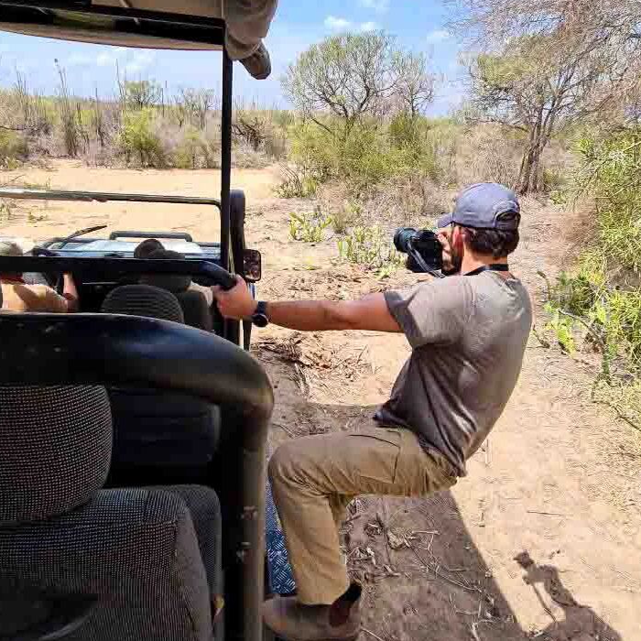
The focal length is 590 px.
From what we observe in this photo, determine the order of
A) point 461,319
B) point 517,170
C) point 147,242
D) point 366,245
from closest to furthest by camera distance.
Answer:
point 461,319, point 147,242, point 366,245, point 517,170

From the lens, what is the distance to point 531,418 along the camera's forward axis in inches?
149

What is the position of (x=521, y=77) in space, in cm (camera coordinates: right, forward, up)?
(259, 752, 313)

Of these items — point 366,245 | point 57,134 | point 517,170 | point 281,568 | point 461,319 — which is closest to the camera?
point 461,319

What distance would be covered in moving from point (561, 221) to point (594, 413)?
110 inches

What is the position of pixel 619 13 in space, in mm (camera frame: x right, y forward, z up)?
(2739, 5355, 2814)

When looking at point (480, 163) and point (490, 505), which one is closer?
point (490, 505)

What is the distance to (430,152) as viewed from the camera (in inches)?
454

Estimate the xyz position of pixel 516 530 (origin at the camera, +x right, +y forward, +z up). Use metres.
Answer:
(0.94, 2.81, -1.01)

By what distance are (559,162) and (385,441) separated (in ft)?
25.3

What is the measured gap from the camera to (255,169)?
63.8 feet

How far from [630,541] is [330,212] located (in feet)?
25.2

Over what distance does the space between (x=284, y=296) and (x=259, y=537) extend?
5.06 metres

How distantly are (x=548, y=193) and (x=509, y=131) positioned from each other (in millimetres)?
1782

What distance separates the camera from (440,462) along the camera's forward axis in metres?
1.84

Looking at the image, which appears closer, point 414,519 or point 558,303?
point 414,519

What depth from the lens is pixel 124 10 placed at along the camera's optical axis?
2000 millimetres

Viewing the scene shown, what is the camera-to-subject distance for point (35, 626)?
83 centimetres

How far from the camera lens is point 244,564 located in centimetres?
96

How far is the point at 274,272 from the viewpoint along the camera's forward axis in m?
6.80

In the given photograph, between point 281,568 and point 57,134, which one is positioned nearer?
point 281,568

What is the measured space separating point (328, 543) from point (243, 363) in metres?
1.21

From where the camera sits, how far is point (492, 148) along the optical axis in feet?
39.9
